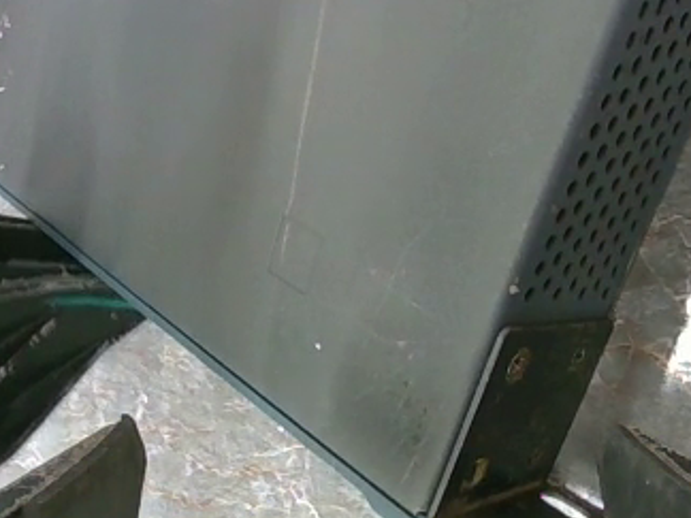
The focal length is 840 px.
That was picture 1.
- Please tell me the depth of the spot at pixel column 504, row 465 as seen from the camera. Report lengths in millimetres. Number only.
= 165
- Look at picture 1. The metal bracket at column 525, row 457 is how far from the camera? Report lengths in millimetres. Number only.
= 171
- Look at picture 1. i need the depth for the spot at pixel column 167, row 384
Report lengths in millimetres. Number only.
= 283
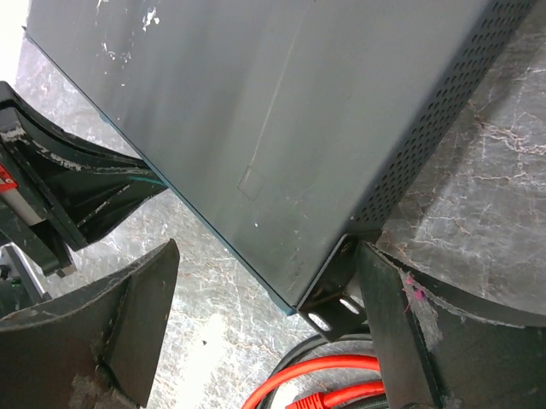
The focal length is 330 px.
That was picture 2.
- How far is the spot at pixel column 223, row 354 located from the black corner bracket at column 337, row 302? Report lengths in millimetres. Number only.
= 106
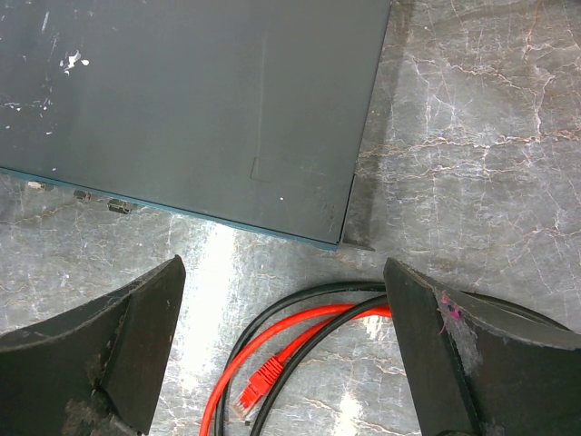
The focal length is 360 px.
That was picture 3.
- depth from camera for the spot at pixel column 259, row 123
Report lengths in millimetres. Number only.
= 210
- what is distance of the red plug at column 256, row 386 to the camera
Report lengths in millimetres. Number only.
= 230
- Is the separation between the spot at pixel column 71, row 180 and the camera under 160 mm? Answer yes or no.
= No
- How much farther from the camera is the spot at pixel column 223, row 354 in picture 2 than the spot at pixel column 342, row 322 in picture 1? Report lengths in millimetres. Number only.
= 60
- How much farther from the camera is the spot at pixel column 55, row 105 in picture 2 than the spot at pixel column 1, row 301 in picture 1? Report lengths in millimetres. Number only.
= 206
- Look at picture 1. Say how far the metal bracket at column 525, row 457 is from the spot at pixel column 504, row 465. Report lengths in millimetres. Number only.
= 8
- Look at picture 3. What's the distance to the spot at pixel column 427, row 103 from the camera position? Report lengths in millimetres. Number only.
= 240
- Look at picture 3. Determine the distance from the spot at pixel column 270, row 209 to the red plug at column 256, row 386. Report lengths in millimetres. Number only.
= 117
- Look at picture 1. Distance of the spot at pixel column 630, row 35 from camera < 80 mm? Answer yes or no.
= No
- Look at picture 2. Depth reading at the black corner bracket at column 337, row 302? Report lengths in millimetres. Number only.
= 165
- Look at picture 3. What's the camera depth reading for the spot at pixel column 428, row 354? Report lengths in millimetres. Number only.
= 105
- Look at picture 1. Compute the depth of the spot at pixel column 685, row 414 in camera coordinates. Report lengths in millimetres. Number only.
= 163
